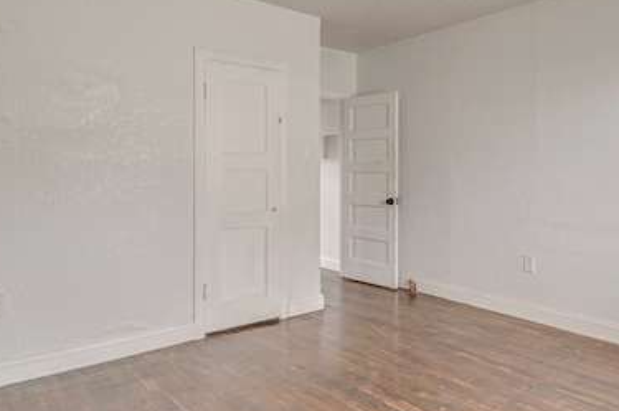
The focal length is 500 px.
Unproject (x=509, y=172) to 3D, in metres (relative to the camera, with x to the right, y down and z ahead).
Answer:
(1.76, -0.29, 4.16)

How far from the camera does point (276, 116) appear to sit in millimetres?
4279

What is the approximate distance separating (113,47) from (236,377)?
7.61 ft

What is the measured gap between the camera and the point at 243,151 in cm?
412

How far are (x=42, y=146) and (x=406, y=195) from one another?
130 inches

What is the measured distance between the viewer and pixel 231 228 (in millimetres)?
4088

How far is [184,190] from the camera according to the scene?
12.6 feet

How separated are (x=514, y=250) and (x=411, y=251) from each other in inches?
48.6

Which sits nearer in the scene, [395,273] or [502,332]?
[502,332]

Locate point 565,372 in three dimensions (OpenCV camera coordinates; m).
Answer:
(1.61, 1.05, 2.95)

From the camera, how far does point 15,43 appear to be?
321 centimetres

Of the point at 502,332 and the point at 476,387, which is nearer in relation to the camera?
the point at 476,387

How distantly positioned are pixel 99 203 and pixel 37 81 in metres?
0.83

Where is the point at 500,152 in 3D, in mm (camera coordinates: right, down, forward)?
(1713, -471, 4223)

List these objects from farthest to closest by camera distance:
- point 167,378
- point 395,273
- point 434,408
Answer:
point 395,273 > point 167,378 > point 434,408

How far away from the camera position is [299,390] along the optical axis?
2890 mm

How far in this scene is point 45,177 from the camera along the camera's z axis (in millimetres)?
3314

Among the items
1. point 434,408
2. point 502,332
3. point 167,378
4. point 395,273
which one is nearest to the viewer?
point 434,408

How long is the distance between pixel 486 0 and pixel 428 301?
9.05 feet

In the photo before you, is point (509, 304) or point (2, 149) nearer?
point (2, 149)

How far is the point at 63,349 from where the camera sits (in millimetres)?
3387

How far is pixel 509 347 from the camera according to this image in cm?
342

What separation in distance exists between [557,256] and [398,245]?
177 centimetres
